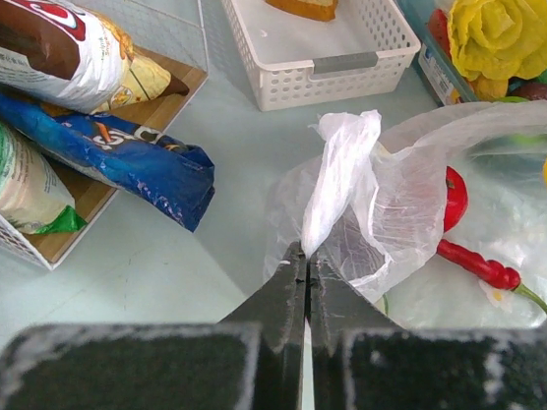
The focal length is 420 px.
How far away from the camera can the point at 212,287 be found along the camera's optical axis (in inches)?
16.59

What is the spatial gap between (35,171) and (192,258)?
0.16m

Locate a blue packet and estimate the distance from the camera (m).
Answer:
(131, 154), 0.372 m

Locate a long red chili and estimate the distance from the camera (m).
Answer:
[479,263], 0.413 m

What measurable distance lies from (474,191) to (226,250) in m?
0.30

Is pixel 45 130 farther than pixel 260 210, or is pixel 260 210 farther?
pixel 260 210

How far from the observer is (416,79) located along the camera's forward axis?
582mm

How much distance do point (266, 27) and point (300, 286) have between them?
587mm

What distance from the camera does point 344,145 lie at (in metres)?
0.13

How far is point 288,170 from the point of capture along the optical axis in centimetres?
49.3

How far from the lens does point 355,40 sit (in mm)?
616

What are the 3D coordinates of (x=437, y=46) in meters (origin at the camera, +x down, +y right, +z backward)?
(-0.194, 0.201, -0.497)

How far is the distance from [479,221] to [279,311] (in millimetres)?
449

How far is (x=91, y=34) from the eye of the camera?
1.243 feet

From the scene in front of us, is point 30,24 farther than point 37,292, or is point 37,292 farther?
point 37,292

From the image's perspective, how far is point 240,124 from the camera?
52.6 cm

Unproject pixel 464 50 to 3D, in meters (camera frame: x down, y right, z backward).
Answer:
(-0.186, 0.230, -0.484)

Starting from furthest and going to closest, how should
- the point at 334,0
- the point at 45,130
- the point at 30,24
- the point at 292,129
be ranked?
1. the point at 334,0
2. the point at 292,129
3. the point at 45,130
4. the point at 30,24

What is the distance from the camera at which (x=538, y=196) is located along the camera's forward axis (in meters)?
0.48
